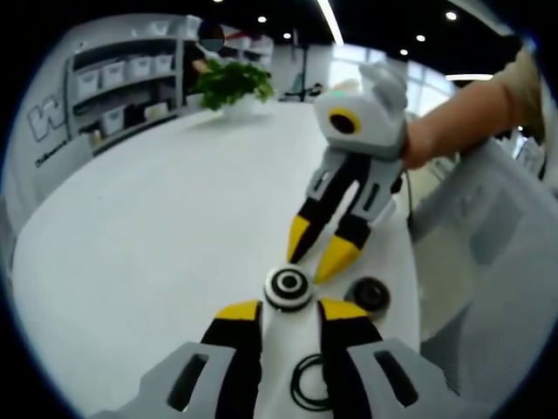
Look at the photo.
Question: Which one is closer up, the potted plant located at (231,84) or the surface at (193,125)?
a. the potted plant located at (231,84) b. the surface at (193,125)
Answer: a

